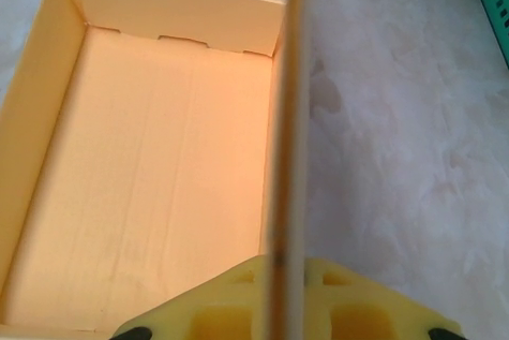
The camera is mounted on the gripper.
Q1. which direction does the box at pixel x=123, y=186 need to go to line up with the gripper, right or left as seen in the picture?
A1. right

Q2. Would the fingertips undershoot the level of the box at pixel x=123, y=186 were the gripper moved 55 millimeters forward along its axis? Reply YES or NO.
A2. YES

